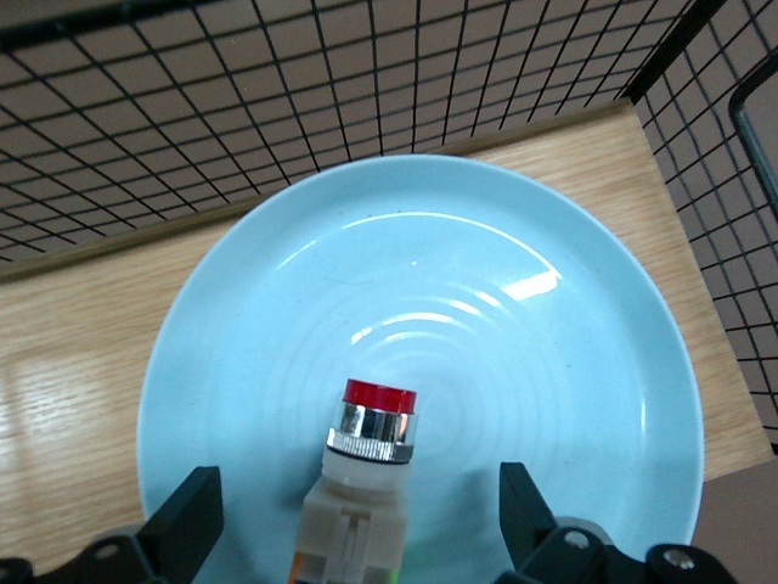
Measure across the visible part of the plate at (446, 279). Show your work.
Actual span ≈ 18.0 cm
Edges: (147, 369), (691, 369)
Span in pixels = 691 - 147 = 544 px
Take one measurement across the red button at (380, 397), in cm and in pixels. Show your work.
Actual span ≈ 2.2 cm
Edges: (345, 390), (413, 404)
Span in pixels = sqrt((413 - 345)^2 + (404 - 390)^2) = 69 px
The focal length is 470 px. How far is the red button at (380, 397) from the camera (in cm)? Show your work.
Depth = focal length * actual span / span in pixels = 470 * 2.2 / 69 = 15.0 cm
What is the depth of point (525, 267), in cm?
17.6
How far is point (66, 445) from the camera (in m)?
0.170
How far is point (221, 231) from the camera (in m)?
0.184
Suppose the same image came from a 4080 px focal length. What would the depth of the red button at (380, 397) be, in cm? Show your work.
Depth = focal length * actual span / span in pixels = 4080 * 2.2 / 69 = 130.1 cm
